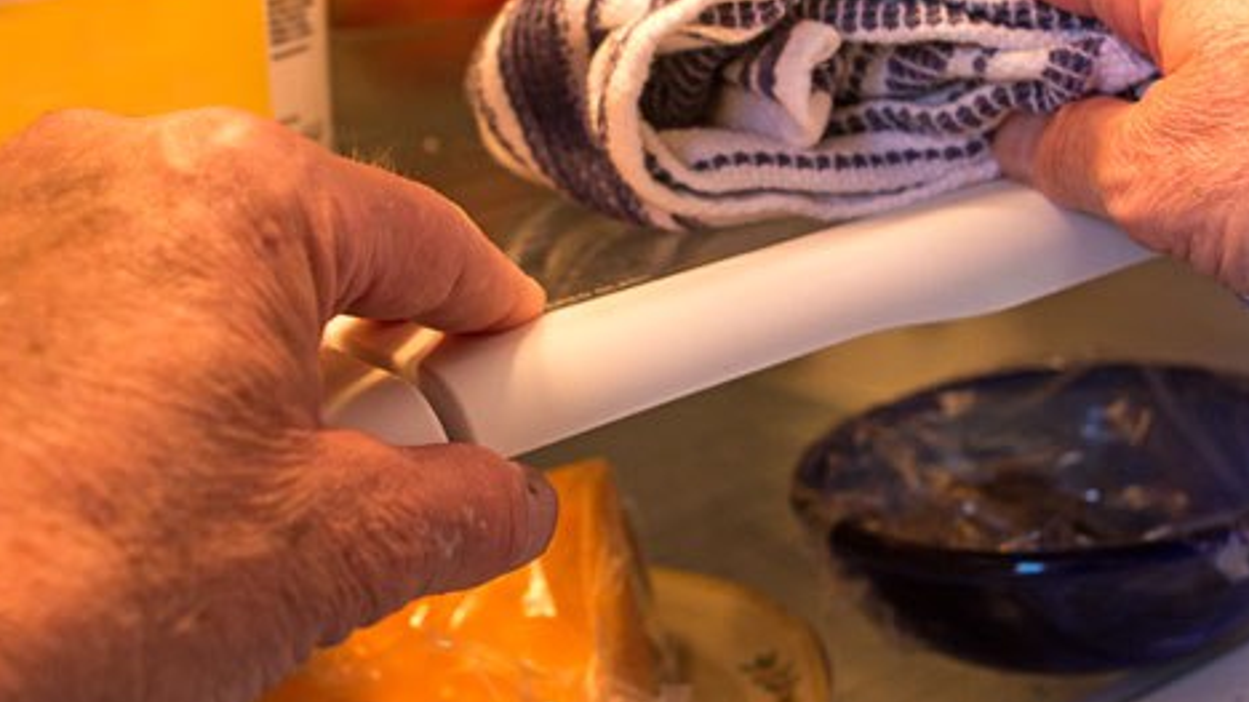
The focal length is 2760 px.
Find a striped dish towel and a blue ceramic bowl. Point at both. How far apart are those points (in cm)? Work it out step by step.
Striped dish towel: pixel (777, 60), depth ≈ 68.5 cm
Blue ceramic bowl: pixel (1076, 513), depth ≈ 84.7 cm
Offset across the image ≈ 15.9 cm
Depth offset = 84.7 - 68.5 = 16.2 cm
Distance = sqrt(offset across the image^2 + depth offset^2) = sqrt(15.9^2 + 16.2^2) = 22.7 cm
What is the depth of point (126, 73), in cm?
74.0
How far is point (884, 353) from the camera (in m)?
0.89
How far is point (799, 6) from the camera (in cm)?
69.5
